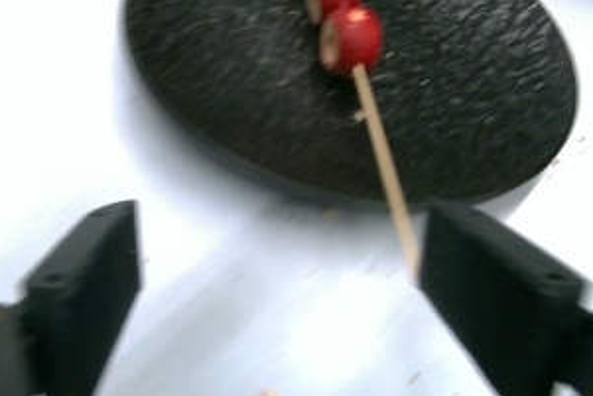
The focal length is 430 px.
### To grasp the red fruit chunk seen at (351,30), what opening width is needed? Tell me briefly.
Around 27 mm, I'd say.

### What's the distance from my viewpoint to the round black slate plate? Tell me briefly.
Roughly 199 mm from the viewpoint.

